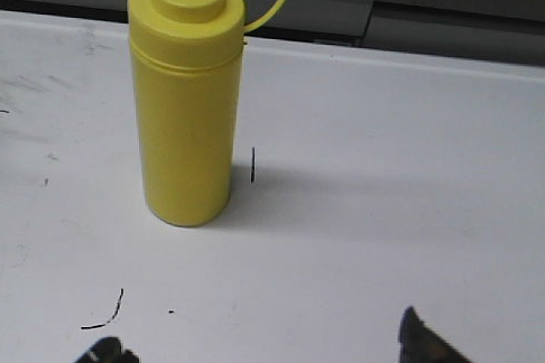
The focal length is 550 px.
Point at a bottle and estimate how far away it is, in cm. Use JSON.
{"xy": [186, 14], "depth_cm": 27.0}
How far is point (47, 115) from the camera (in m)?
0.452
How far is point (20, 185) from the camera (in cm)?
40.9
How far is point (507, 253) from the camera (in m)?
0.420
